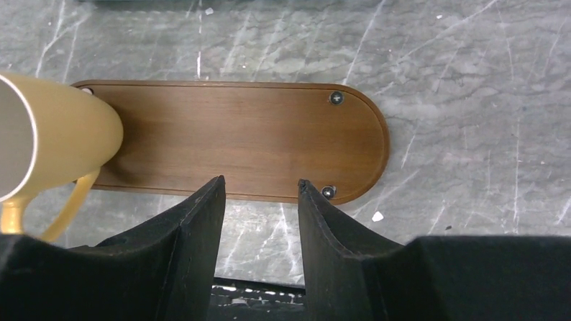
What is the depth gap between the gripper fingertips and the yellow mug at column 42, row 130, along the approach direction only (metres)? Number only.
0.043
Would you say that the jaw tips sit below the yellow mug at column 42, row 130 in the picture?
yep
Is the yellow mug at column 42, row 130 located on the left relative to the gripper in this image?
yep
